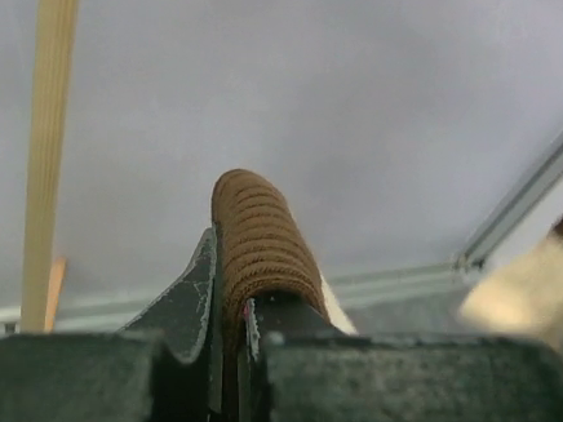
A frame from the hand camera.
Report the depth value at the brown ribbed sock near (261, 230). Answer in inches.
The brown ribbed sock near (261, 230) lies at roughly 5.0 inches from the camera.
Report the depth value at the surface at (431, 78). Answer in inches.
The surface at (431, 78) lies at roughly 19.5 inches from the camera.
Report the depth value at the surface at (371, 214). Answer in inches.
The surface at (371, 214) lies at roughly 24.8 inches from the camera.
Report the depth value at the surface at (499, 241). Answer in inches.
The surface at (499, 241) lies at roughly 30.6 inches from the camera.
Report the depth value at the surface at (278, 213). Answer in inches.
The surface at (278, 213) lies at roughly 5.4 inches from the camera.
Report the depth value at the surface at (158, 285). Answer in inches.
The surface at (158, 285) lies at roughly 22.2 inches from the camera.
